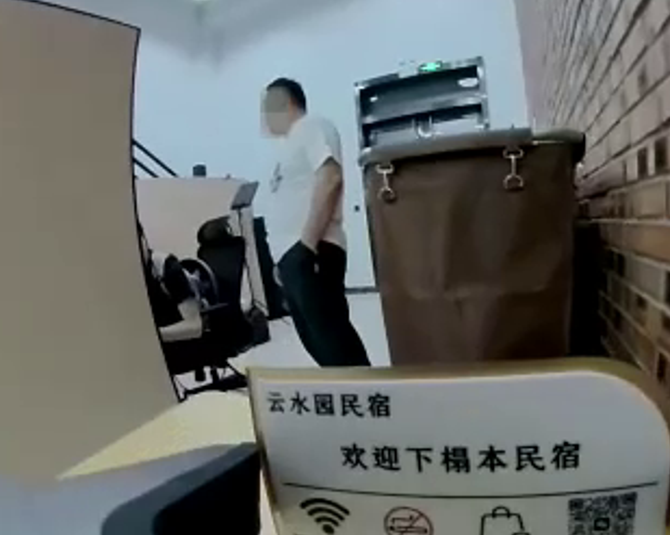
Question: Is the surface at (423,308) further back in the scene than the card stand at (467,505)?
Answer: Yes.

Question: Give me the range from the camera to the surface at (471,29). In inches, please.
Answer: Looks like 139.8 inches.

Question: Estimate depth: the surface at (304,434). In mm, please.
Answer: Depth: 88 millimetres.

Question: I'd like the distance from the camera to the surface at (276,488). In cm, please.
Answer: Its depth is about 9.3 centimetres.

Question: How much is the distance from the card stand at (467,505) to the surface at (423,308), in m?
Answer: Best guess: 0.517 metres.

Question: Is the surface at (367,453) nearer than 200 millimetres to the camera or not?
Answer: Yes.

